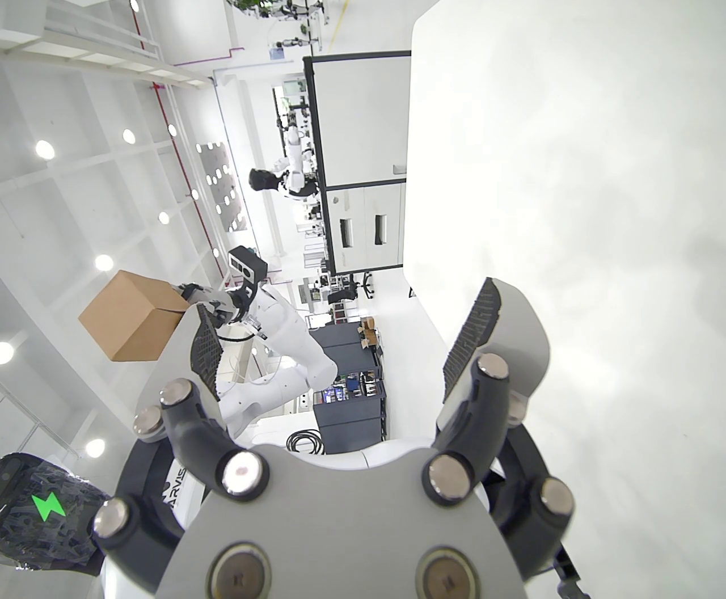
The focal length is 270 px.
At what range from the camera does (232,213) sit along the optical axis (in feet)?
19.378

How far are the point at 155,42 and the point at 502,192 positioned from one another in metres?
6.535

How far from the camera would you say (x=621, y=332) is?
212mm

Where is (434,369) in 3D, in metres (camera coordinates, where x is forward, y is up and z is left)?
(2.259, -0.670, -0.665)

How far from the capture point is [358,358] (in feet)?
13.787

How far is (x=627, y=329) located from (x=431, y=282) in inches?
16.11

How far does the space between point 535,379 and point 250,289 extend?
0.485 meters

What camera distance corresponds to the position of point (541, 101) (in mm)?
258

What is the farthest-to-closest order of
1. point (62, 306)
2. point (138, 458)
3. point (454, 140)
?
1. point (62, 306)
2. point (454, 140)
3. point (138, 458)

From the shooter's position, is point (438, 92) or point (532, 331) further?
point (438, 92)

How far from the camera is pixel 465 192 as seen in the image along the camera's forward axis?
42.9 centimetres

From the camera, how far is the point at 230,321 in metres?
0.518

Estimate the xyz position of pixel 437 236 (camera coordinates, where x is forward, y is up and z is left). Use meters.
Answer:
(0.558, 0.107, -0.169)

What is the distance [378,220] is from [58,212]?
4135 mm

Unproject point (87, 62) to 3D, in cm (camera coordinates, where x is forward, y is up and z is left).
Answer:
(314.5, 295.7, 347.5)

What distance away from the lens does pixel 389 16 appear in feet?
6.886

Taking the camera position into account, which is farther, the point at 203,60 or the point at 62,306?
the point at 203,60

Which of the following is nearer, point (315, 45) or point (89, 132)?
point (89, 132)

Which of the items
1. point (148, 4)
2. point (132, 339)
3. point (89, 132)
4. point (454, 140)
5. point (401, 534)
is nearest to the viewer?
point (401, 534)

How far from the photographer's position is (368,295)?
4.284 m

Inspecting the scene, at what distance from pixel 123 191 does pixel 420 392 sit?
4922 millimetres

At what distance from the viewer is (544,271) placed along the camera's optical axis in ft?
0.956

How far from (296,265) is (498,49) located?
5798 mm
